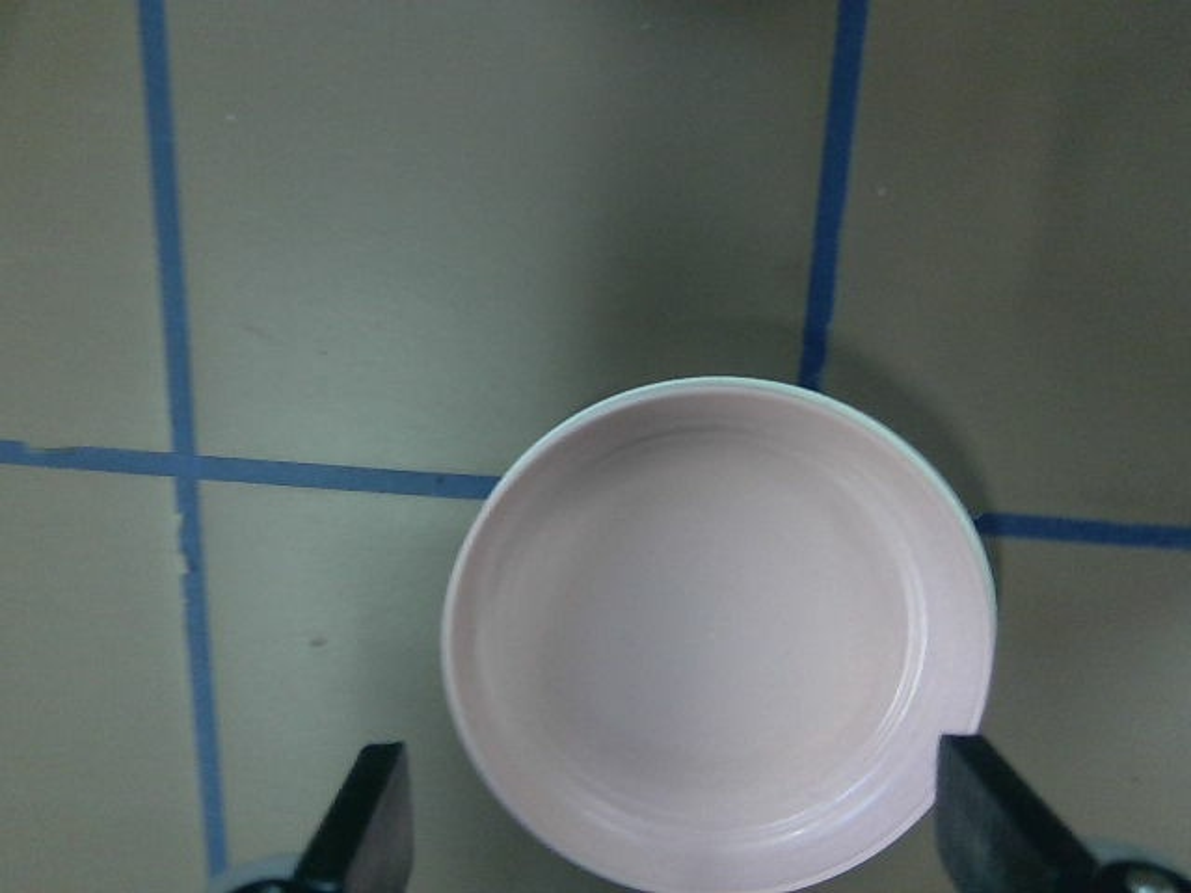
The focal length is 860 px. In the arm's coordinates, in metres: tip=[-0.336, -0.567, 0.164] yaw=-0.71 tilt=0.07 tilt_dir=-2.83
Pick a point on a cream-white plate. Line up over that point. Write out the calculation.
Cream-white plate: at (721, 614)
Spot straight below the gripper: (651, 522)
Gap right in the picture ~ 0.027 m
Gap up in the picture ~ -0.040 m
Picture right, in the arm's axes = (cos(yaw), sin(yaw)) = (cos(-0.71), sin(-0.71)) = (0.758, -0.652)
Picture up, in the arm's axes = (-sin(yaw), cos(yaw)) = (0.652, 0.758)
Move = gap right * picture right + gap up * picture up = 0.027 * (0.758, -0.652) + (-0.040) * (0.652, 0.758) = (-0.006, -0.048) m
Target = tip + move = (-0.336, -0.567) + (-0.006, -0.048) = (-0.342, -0.615) m
Distance to move = sqrt((-0.006)**2 + (-0.048)**2) = 0.048 m
Lined up to begin with (within 0.02 m)? 0.048 >= 0.02, so no
